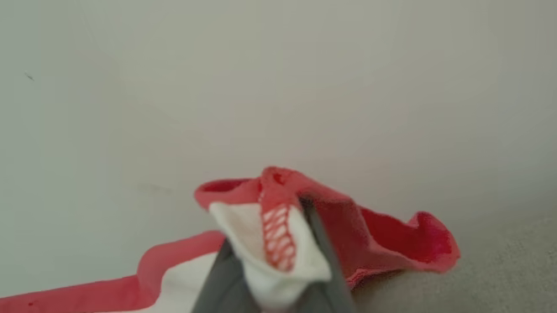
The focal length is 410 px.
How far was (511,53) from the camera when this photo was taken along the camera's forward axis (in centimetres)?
32.1

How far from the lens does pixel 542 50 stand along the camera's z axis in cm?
31.9

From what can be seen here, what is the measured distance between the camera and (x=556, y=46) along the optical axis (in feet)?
1.038

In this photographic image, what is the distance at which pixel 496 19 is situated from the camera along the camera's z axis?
0.311 meters
